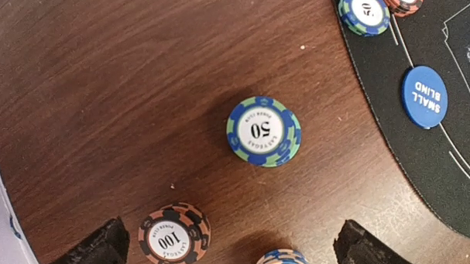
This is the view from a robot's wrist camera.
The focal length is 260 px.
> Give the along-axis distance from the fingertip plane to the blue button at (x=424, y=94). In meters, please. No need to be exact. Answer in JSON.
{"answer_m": 0.09}
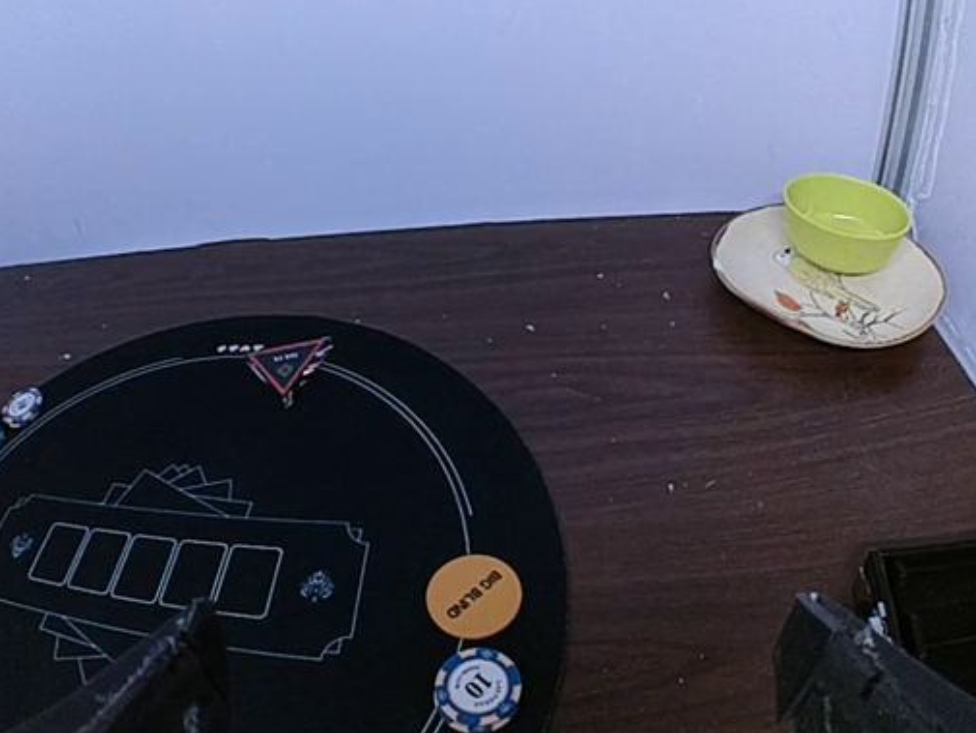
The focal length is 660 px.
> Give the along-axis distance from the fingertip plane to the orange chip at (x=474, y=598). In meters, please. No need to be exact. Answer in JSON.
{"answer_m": 0.16}
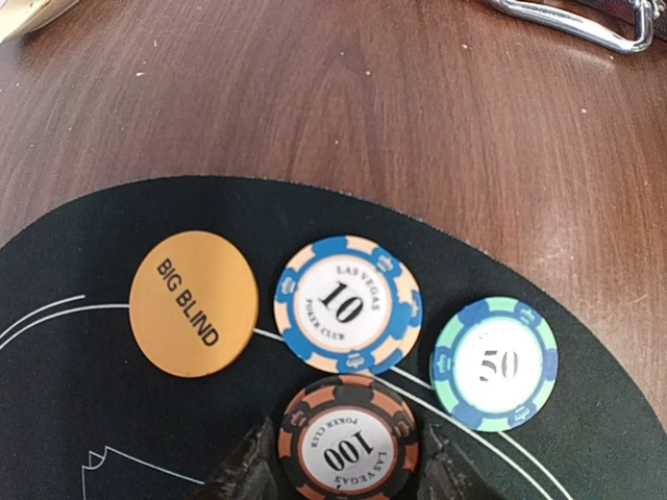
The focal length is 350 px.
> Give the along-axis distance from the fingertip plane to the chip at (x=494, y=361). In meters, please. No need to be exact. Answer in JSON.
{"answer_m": 0.01}
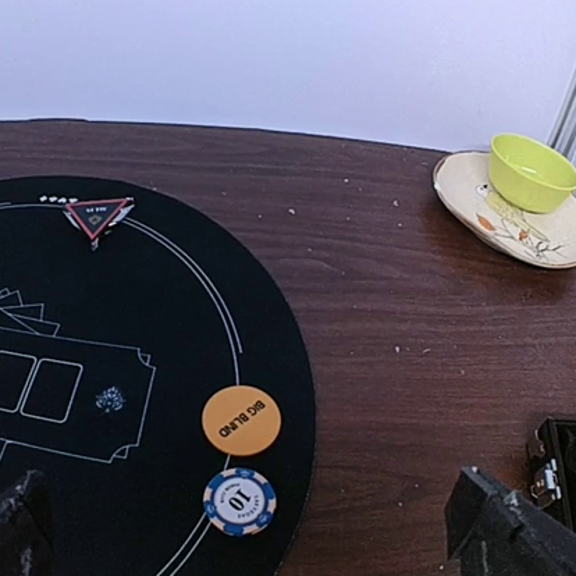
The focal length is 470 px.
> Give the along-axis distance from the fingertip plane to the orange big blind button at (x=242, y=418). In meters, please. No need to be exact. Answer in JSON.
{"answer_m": 0.15}
